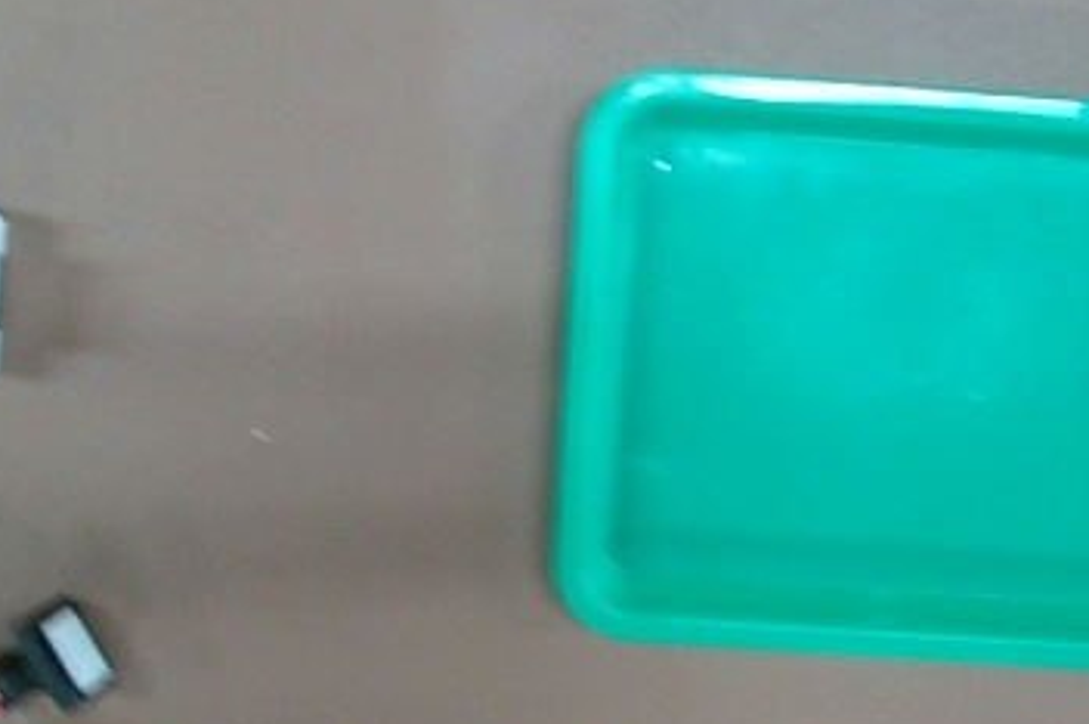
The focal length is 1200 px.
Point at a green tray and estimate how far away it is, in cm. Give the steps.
Location: (935, 360)
Edge pixels: (917, 657), (959, 90)
Apparent size = √((959 - 917)² + (657 - 90)²) = 569 px
Real size ≈ 26.3 cm
Depth = focal length · real size / apparent size = 1200 · 26.3 / 569 = 55.5 cm
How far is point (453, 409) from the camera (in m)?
0.58
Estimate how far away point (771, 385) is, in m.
0.57
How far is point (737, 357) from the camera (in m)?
0.57
